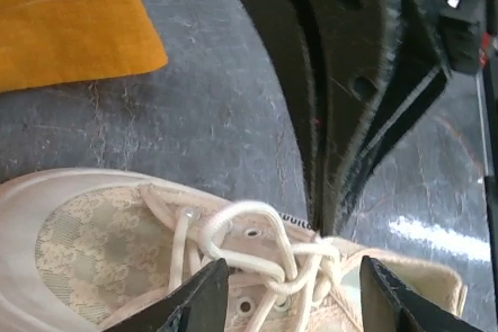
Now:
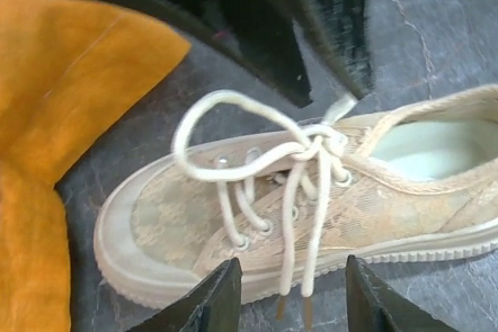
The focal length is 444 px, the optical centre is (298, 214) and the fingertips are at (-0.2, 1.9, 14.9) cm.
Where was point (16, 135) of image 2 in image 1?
out of view
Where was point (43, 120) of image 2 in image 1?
out of view
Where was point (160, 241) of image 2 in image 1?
[67, 272]
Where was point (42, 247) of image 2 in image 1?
out of view
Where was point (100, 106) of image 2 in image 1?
[36, 62]
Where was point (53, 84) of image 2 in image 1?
[2, 7]
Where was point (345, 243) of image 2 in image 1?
out of view
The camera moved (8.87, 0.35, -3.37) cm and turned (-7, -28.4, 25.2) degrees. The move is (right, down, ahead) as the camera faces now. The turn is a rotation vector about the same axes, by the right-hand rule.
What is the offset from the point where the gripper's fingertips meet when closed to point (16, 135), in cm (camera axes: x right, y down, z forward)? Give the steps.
In image 1: out of view, so can't triangulate
Estimated depth ~ 25.3 cm
Right of the camera ~ -16.3 cm
Down from the camera ~ -4.5 cm
From the fingertips = (right, down, depth) - fingertips = (-16.3, -4.5, 25.3) - (-0.2, 1.9, 14.9) = (-16.1, -6.4, 10.4) cm
Would closing now pinch that exact spot? no
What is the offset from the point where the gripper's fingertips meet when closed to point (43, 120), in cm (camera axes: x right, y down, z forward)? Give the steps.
In image 1: out of view, so can't triangulate
Estimated depth ~ 26.9 cm
Right of the camera ~ -15.7 cm
Down from the camera ~ -5.7 cm
From the fingertips = (right, down, depth) - fingertips = (-15.7, -5.7, 26.9) - (-0.2, 1.9, 14.9) = (-15.5, -7.6, 12.0) cm
Would closing now pinch that exact spot? no
